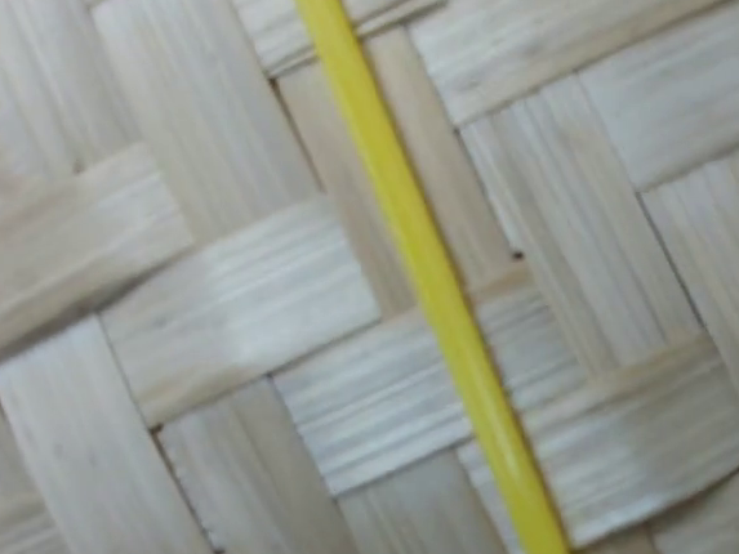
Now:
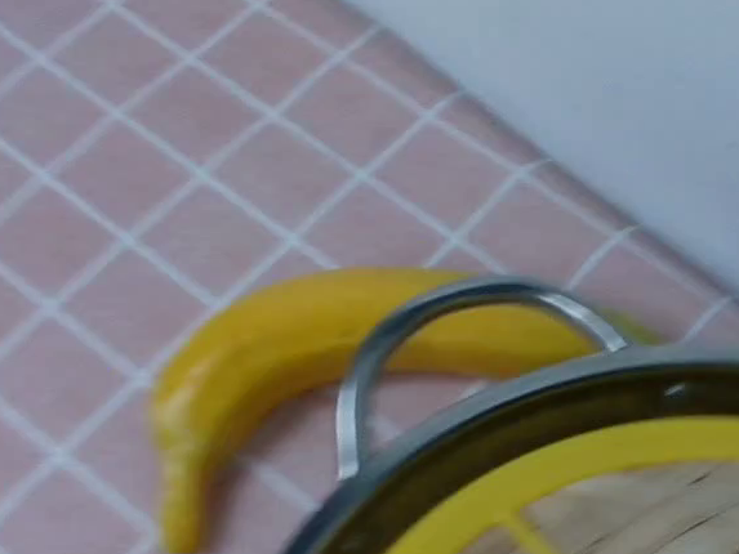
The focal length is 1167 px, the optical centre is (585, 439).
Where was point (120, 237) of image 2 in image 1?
out of view
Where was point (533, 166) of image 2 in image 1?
out of view
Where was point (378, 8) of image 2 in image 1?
out of view
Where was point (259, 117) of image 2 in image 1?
out of view
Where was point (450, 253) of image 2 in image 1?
out of view
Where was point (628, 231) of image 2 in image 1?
out of view
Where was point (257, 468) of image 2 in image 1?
out of view
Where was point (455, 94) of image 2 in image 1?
out of view
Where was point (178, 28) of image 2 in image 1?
out of view
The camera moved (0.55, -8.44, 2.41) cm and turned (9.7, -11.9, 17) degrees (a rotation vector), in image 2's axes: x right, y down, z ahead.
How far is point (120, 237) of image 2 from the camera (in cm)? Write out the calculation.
Same point in image 1: out of view, so can't triangulate
Depth by eye ≈ 46.6 cm
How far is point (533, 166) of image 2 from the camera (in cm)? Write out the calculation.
Same point in image 1: out of view, so can't triangulate
Depth by eye ≈ 46.2 cm
